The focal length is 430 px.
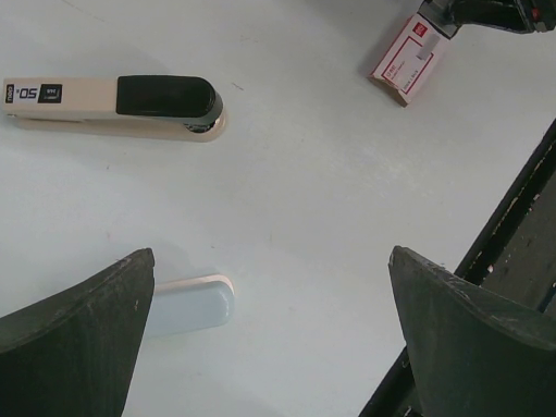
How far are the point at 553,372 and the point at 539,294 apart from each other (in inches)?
14.00

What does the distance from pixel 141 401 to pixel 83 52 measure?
0.26 meters

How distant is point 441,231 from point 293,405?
0.603ft

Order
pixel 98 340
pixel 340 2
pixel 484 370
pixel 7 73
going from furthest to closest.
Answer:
1. pixel 340 2
2. pixel 7 73
3. pixel 98 340
4. pixel 484 370

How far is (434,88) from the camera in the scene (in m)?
0.35

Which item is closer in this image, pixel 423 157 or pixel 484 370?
pixel 484 370

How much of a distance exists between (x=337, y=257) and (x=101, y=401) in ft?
0.82

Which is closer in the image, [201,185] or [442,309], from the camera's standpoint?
[442,309]

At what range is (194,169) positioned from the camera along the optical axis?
0.32 m

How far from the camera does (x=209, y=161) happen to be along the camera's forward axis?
326 millimetres

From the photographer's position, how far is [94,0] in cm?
31.5

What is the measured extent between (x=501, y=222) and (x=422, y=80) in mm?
141

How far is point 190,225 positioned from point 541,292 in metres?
0.30

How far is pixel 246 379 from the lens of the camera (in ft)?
1.08

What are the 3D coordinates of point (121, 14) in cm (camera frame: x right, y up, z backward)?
(-12.0, 14.8, -31.8)

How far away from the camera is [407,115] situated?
351 mm

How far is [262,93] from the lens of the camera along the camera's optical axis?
0.33m

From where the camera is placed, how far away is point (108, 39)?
31.6cm

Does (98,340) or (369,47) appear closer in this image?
(98,340)

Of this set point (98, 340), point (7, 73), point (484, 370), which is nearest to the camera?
point (484, 370)

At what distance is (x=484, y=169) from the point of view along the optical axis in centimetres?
36.2

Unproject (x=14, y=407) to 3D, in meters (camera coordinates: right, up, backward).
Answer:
(-0.045, -0.034, -0.073)

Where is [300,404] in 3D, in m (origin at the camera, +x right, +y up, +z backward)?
(0.018, -0.152, -0.335)
